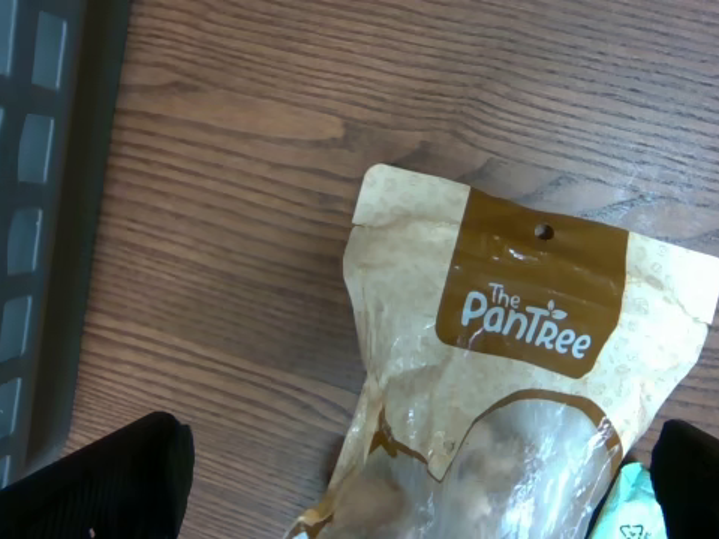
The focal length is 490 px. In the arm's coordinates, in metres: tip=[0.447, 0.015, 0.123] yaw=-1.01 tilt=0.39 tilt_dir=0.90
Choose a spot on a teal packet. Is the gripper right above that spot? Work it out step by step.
Teal packet: at (629, 518)
Where the gripper would land: (446, 339)
Gap right in the image ≈ 0.078 m
Gap up in the image ≈ -0.079 m
Image right, in the arm's axes = (cos(yaw), sin(yaw)) = (cos(-1.01), sin(-1.01)) = (0.532, -0.847)
Image up, in the arm's axes = (-sin(yaw), cos(yaw)) = (0.847, 0.532)
Move = gap right × image right + gap up × image up = 0.078 × (0.532, -0.847) + (-0.079) × (0.847, 0.532) = (-0.025, -0.108) m
New position = tip + move = (0.447, 0.015) + (-0.025, -0.108) = (0.422, -0.093) m
Length of the move = √((-0.025)² + (-0.108)²) = 0.111 m
Lined up (within 0.02 m)? 0.111 ≥ 0.02, so no
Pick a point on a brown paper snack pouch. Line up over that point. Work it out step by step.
Brown paper snack pouch: at (537, 312)
Where the gripper would land: (446, 339)
Gap right in the image ≈ 0.034 m
Gap up in the image ≈ 0.011 m
Image right, in the arm's axes = (cos(yaw), sin(yaw)) = (cos(-1.01), sin(-1.01)) = (0.532, -0.847)
Image up, in the arm's axes = (-sin(yaw), cos(yaw)) = (0.847, 0.532)
Move = gap right × image right + gap up × image up = 0.034 × (0.532, -0.847) + 0.011 × (0.847, 0.532) = (0.027, -0.023) m
New position = tip + move = (0.447, 0.015) + (0.027, -0.023) = (0.474, -0.008) m
Length of the move = √(0.027² + (-0.023)²) = 0.035 m
Lined up already (within 0.02 m)? 0.035 ≥ 0.02, so no
